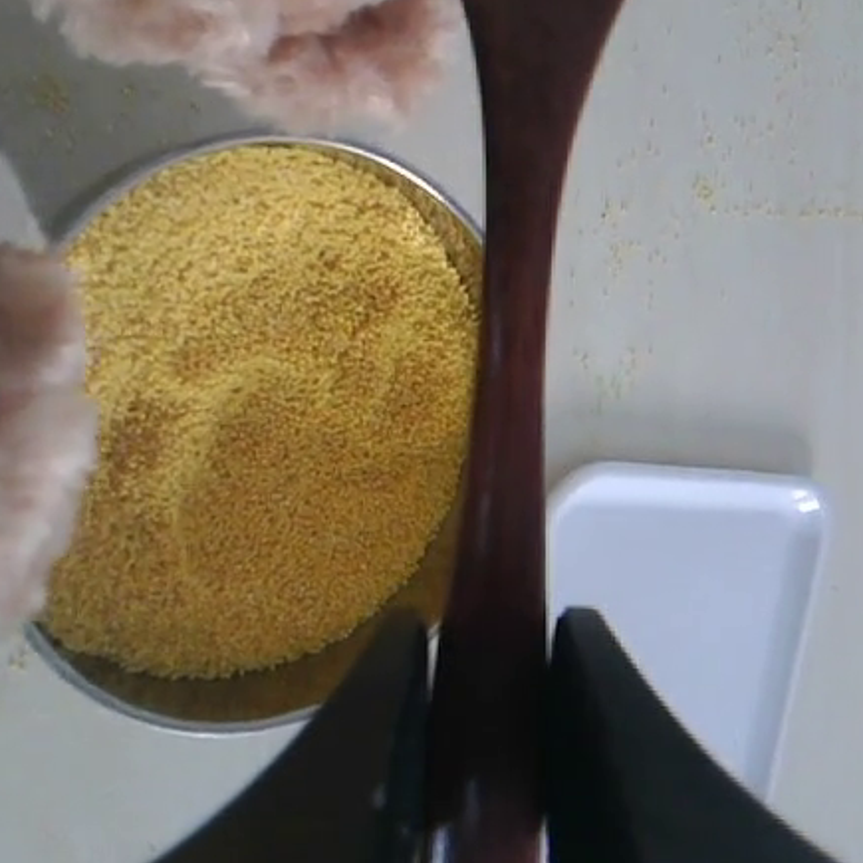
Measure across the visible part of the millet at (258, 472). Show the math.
True size ≈ 13.7 cm
Edges: (242, 720), (281, 142)
Size in the image = √((281 - 242)² + (720 - 142)²) = 579 px
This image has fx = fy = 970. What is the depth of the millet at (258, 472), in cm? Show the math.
Distance from the camera = focal length × true size / size in the image = 970 × 13.7 / 579 = 23.0 cm
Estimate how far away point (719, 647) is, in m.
0.465
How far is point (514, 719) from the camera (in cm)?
10.1
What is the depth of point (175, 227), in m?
0.216
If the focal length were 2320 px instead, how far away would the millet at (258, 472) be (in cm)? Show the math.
Distance from the camera = focal length × true size / size in the image = 2320 × 13.7 / 579 = 54.9 cm
